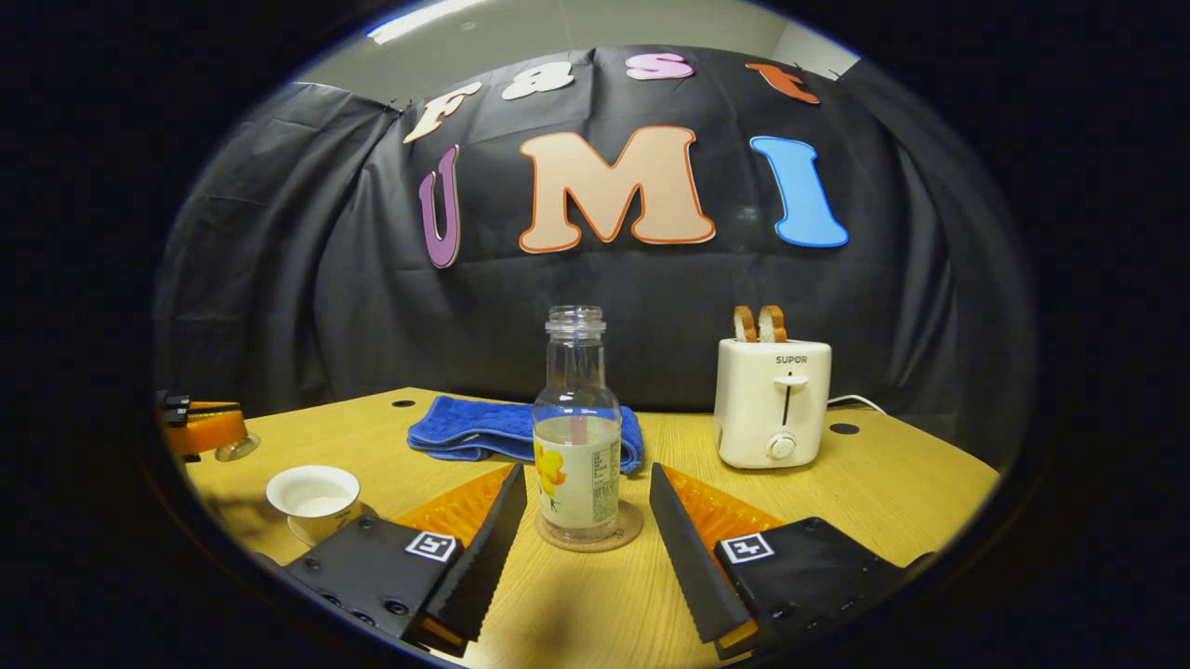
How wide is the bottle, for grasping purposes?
5.4 cm.
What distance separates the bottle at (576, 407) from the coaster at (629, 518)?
14.8 cm.
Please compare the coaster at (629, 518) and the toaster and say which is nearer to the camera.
The coaster.
